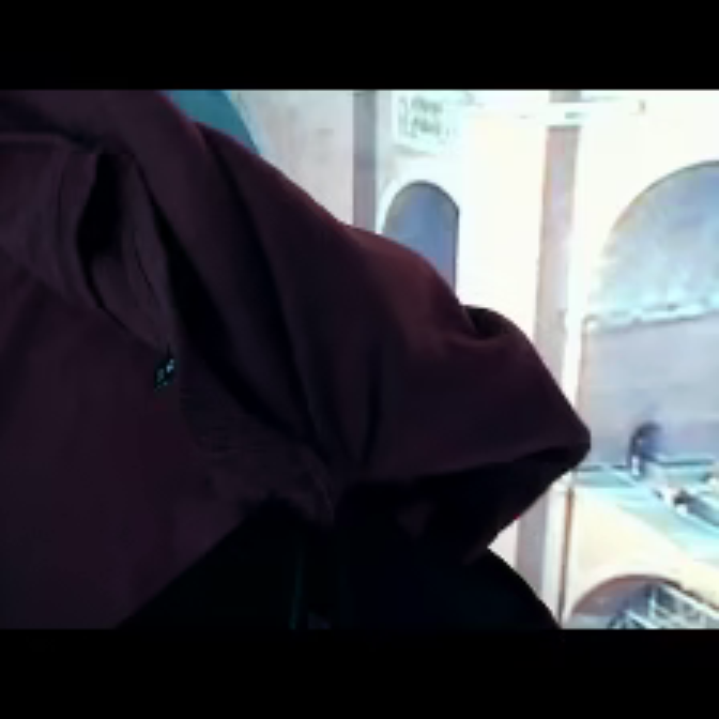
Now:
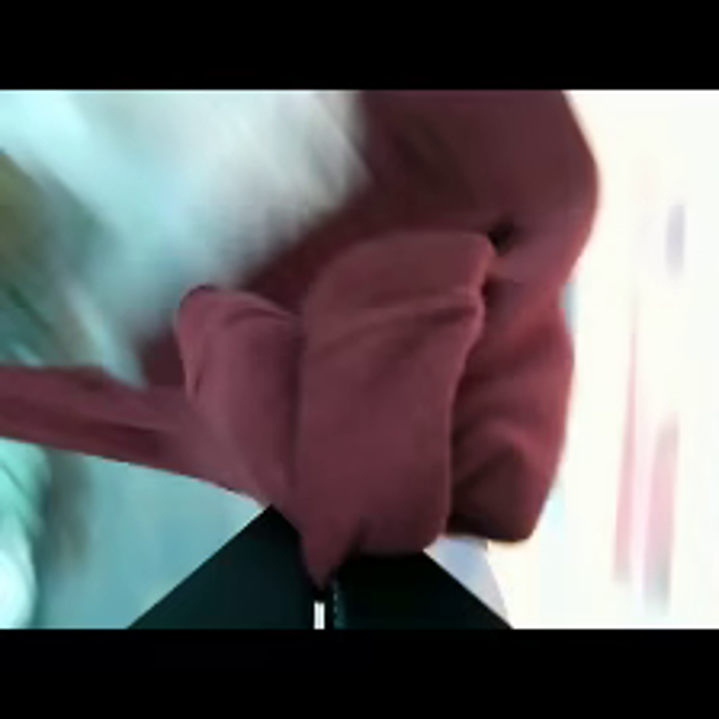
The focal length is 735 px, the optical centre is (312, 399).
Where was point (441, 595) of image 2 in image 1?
on the gripper
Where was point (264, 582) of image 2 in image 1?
on the gripper
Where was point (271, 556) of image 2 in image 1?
on the gripper
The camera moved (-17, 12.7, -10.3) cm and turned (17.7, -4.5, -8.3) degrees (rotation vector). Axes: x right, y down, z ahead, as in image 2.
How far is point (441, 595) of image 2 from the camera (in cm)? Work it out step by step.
Same point in image 1: it moves with the camera, so can't triangulate
Depth by eye ≈ 13.2 cm
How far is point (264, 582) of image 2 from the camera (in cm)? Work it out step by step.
Same point in image 1: it moves with the camera, so can't triangulate
Depth by eye ≈ 13.6 cm
